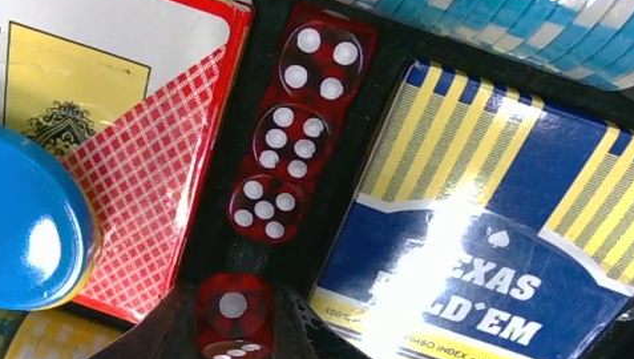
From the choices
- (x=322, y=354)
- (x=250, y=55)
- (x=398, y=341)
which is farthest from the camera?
(x=398, y=341)

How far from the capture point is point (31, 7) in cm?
11.2

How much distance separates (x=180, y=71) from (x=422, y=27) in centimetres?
4.8

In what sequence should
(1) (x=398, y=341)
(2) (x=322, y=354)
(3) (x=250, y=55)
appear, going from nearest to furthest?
(2) (x=322, y=354) → (3) (x=250, y=55) → (1) (x=398, y=341)

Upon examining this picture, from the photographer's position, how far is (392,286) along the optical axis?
5.42 inches

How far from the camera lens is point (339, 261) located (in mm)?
136

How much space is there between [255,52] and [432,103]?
1.43 inches

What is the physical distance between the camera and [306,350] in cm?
9.6

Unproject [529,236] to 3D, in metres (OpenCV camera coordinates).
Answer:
(0.045, 0.012, 0.129)

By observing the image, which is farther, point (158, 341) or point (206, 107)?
point (206, 107)

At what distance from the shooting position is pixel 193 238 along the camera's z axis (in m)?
0.14

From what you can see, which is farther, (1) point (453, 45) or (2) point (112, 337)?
(2) point (112, 337)

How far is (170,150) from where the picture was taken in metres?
0.13

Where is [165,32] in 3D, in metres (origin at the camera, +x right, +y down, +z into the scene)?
(-0.030, -0.029, 0.113)

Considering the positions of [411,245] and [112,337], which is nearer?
[411,245]

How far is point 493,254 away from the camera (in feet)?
0.43

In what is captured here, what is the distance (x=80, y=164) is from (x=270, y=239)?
0.05 m

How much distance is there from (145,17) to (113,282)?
7.0 centimetres

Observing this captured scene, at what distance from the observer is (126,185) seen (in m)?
0.13

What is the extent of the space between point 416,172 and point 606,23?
4.5cm

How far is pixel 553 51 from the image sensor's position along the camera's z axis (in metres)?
0.10

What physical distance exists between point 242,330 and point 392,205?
0.04 meters

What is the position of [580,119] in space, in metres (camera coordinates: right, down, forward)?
(0.049, -0.011, 0.116)
